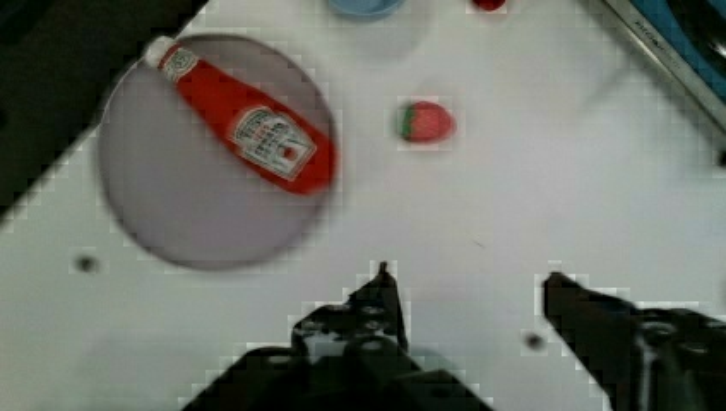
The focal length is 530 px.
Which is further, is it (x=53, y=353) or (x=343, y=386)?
(x=53, y=353)

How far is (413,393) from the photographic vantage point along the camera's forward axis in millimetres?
83

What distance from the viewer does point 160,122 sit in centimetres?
47.7

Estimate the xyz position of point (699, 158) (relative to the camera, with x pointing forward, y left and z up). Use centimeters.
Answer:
(47.5, -29.3, 3.6)

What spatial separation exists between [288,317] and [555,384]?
0.243m

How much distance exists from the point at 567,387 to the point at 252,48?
1.352ft

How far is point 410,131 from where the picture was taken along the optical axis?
0.477 metres

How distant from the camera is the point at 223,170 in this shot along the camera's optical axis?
1.565 ft

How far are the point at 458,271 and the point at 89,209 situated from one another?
334 millimetres

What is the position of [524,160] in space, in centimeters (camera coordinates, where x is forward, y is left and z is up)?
(47.7, -13.8, 3.5)

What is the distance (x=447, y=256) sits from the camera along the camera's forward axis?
473 mm

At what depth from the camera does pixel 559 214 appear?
1.558ft

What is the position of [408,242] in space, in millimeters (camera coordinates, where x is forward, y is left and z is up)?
(473, -33, -39)

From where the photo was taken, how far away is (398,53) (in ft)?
1.570

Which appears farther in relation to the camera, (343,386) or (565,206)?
(565,206)

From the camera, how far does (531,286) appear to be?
0.472 meters

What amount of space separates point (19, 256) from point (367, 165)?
0.324m

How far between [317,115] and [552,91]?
212mm

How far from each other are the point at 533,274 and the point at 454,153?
0.423 feet

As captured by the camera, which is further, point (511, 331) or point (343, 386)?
point (511, 331)

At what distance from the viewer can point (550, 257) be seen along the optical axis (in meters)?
0.473
